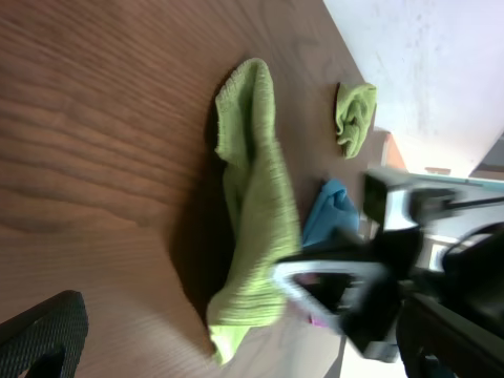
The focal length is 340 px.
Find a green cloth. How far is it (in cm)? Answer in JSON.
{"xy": [247, 306], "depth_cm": 32.0}
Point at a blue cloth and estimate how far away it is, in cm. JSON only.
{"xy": [333, 214], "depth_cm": 59.7}
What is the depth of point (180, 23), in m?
0.270
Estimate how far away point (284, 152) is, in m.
0.484
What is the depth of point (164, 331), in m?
0.307
